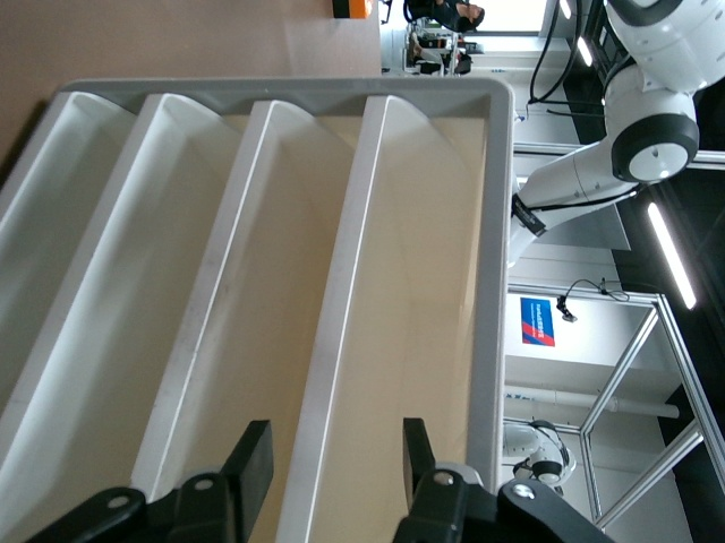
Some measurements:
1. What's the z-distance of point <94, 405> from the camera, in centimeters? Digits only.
22.4
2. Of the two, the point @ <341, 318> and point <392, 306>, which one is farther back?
point <392, 306>
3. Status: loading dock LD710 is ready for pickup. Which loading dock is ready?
LD710
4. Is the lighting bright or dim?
The scene is brightly lit, with some glowing tube lights in view.
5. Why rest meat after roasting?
Resting helps the meat keep more of its juices when it is sliced.
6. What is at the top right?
It is a white robot arm with dark joint bands and a black cable.
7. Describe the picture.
A sideways view shows black gripper fingers by a grey-white tray with long compartments, with a white robot arm, metal framing and a person in the background.
